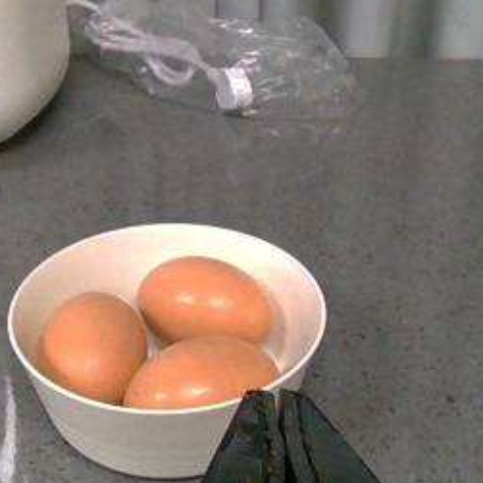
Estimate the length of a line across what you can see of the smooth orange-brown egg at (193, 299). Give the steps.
Physical span ≈ 5.3 cm
Opposite edges: (139, 299), (266, 299)
Span in pixels = 266 - 139 = 127 px
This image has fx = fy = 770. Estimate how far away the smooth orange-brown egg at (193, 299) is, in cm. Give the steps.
Distance = focal length · physical span / span in pixels = 770 · 5.3 / 127 = 32.1 cm
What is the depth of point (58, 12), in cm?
54.9
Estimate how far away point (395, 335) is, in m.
0.349
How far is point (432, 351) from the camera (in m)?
0.339
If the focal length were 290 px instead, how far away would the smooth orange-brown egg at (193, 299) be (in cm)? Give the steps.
Distance = focal length · physical span / span in pixels = 290 · 5.3 / 127 = 12.1 cm
